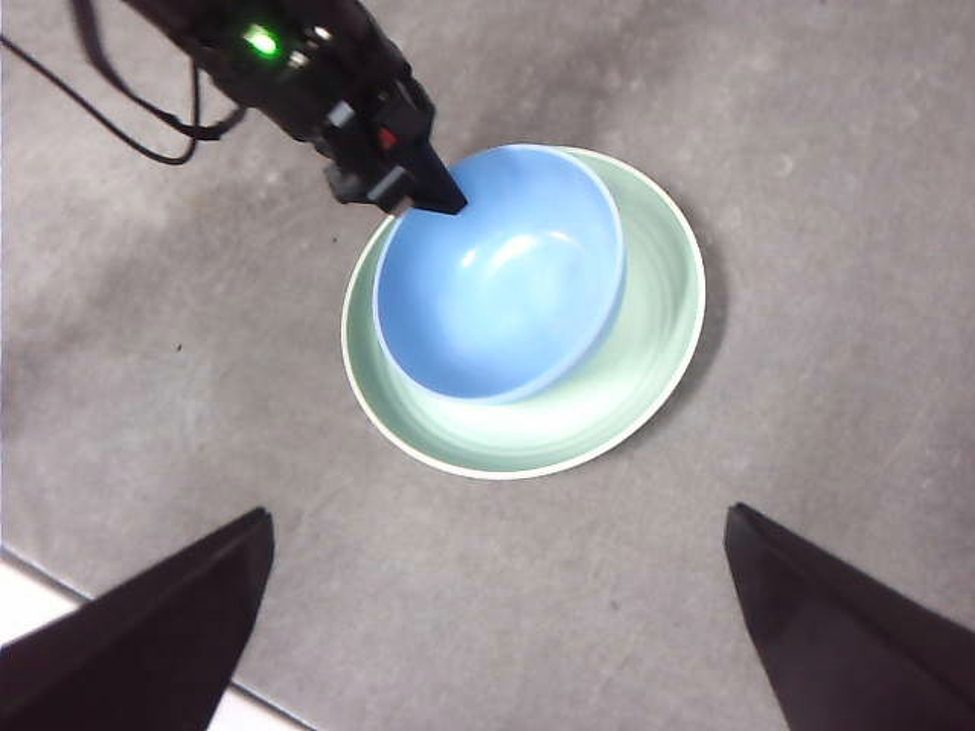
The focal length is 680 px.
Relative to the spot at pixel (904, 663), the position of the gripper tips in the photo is higher.
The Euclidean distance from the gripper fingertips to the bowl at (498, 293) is 27.9cm.
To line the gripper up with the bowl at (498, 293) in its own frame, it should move 0.1cm left and 3.3cm down.
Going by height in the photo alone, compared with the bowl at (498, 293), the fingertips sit lower.
